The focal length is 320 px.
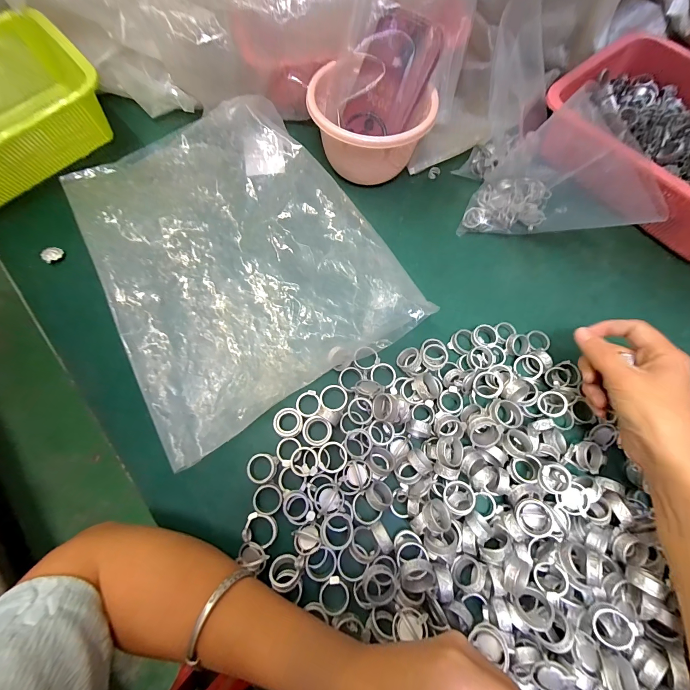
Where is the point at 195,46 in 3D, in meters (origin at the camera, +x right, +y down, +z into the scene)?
(-0.162, -0.323, 0.348)

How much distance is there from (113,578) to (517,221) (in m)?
0.529

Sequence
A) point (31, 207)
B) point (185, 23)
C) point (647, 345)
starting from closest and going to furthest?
1. point (647, 345)
2. point (185, 23)
3. point (31, 207)

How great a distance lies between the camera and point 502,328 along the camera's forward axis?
0.356 metres

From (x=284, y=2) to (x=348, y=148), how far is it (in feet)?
0.481

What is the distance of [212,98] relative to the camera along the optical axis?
15.37 inches

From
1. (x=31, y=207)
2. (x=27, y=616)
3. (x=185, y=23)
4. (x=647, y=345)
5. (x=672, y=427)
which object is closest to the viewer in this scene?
(x=27, y=616)

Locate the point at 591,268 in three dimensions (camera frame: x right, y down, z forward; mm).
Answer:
(308, -95, 401)

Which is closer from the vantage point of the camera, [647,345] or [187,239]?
[647,345]

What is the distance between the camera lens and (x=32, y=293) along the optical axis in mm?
352

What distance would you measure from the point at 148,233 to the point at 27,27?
0.952 feet

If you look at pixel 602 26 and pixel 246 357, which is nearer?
pixel 246 357

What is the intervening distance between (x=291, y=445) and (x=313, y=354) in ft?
0.305

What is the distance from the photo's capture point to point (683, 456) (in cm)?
21.9

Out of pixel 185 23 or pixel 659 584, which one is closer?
pixel 659 584

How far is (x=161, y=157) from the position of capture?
1.367 ft

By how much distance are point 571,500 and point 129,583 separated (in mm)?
350

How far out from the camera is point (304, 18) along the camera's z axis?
0.342 metres

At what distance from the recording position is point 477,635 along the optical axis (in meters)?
0.246

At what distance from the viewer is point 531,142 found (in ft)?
1.406

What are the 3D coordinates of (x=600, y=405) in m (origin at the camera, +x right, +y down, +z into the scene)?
(0.217, 0.051, 0.272)

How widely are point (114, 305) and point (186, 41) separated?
0.291 m

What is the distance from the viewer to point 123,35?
40.3 cm
